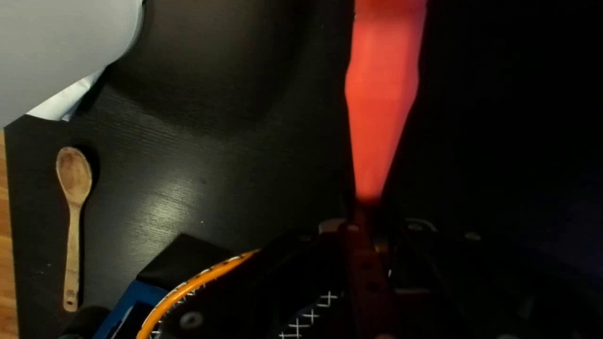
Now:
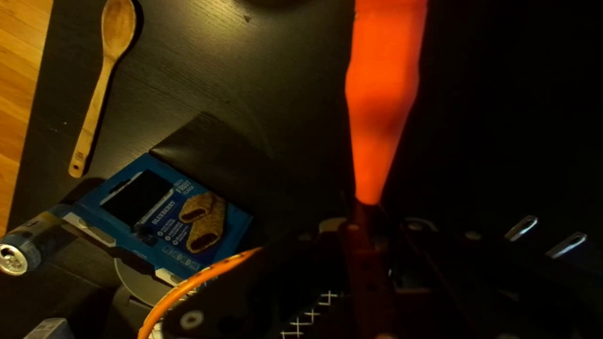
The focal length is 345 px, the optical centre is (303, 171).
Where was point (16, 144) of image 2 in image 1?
[9, 289]
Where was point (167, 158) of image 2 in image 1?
[156, 280]
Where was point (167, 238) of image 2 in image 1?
out of view
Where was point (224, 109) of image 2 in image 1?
[201, 230]
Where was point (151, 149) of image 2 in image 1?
[139, 275]
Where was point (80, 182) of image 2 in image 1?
[78, 313]
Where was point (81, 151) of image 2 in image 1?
[71, 289]
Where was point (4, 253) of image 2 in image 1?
out of view
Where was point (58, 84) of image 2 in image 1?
[31, 233]
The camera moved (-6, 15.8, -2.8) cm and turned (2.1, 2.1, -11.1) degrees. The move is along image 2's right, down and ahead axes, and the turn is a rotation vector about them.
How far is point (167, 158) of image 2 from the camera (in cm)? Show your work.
Same point in image 1: (156, 280)
Lens distortion: small
Corrected for the turn = (156, 280) rotated by (-2.1, -2.1, 11.1) degrees = (119, 263)
Disparity in y = 263 - 158 = 105 px
Pixels from centre = 263 - 171 = 92 px
Depth = (focal length * move down - pixels from centre * move ahead) / disparity = (345 * 15.8 - 92 * (-2.8)) / 105 = (5451 - (-257.6)) / 105 = 5708.6 / 105 = 54.4 cm
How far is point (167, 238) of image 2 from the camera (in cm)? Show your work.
Same point in image 1: out of view, so can't triangulate
Depth ≈ 44.8 cm
